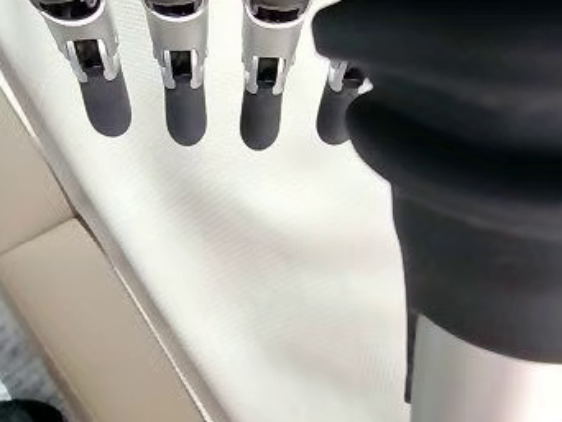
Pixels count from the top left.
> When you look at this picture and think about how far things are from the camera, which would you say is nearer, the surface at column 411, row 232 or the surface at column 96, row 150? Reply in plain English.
The surface at column 411, row 232, by the look of it.
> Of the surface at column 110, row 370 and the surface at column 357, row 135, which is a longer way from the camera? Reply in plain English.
The farther one is the surface at column 110, row 370.
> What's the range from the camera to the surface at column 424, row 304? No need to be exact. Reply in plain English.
0.07 m, roughly.
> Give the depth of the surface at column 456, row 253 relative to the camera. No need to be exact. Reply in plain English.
0.07 m from the camera.
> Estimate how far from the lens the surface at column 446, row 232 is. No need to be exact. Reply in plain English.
It's roughly 0.07 m from the lens.
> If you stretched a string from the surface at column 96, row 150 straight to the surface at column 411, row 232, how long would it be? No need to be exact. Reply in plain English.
I'd say 0.35 m.
